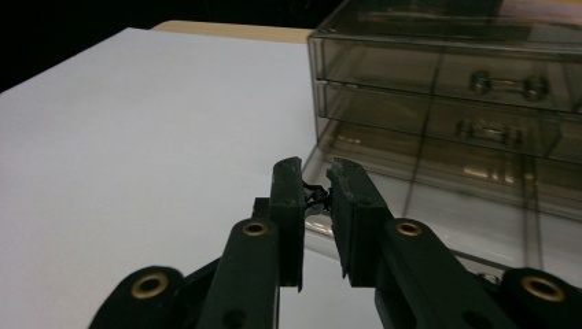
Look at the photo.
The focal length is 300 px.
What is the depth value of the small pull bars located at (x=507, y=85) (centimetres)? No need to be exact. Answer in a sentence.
The small pull bars located at (x=507, y=85) lies at roughly 16 centimetres from the camera.
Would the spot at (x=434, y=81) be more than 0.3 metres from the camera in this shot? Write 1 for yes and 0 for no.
0
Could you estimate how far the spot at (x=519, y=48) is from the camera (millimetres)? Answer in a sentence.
In camera coordinates, the spot at (x=519, y=48) has a depth of 152 millimetres.
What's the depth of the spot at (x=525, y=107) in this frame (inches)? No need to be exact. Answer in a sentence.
The spot at (x=525, y=107) appears at a camera distance of 7 inches.
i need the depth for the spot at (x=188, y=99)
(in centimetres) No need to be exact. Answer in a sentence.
The estimated depth of the spot at (x=188, y=99) from the camera is 36 centimetres.
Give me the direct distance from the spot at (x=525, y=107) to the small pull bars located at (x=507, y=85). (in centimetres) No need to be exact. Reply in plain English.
Straight-line distance, the spot at (x=525, y=107) to the small pull bars located at (x=507, y=85): 2 centimetres.
